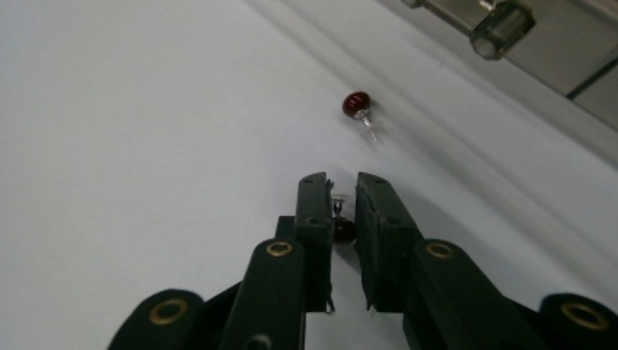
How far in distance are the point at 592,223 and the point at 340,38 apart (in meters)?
0.12

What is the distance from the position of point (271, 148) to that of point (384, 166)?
1.79 inches

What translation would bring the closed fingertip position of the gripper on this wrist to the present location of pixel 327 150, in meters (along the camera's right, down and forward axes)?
(-0.001, -0.016, 0.013)

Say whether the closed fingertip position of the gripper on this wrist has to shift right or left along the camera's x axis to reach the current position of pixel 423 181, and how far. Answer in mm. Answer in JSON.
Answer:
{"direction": "right", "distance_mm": 33}

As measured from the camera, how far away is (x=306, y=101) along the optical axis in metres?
0.13

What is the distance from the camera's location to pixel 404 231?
2.74 inches

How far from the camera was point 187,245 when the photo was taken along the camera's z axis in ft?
0.41

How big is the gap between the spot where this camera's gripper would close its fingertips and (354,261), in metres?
0.03

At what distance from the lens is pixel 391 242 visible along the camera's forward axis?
0.07 metres

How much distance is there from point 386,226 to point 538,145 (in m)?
0.08

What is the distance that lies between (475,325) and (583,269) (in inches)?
3.17

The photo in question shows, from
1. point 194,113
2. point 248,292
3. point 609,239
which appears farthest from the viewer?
point 194,113

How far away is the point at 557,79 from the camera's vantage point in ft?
0.27

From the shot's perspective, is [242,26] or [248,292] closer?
[248,292]

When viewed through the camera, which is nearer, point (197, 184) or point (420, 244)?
point (420, 244)

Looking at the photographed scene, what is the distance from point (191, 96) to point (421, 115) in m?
0.10

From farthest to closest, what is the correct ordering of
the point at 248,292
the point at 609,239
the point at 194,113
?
1. the point at 194,113
2. the point at 609,239
3. the point at 248,292

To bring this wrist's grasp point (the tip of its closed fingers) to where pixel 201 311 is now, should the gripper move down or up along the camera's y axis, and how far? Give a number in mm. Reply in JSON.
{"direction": "down", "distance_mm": 18}

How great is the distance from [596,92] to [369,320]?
0.297ft

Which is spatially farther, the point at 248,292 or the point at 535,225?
the point at 535,225

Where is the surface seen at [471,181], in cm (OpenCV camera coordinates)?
(5.8, 0.2, 11.3)

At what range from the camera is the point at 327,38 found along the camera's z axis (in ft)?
0.46

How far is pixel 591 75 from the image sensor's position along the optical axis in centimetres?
7.4

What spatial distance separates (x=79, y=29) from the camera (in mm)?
165

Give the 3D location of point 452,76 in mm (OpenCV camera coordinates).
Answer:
(57, -39, 125)

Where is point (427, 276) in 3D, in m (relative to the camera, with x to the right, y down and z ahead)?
(0.023, 0.020, 0.061)

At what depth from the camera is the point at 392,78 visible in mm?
129
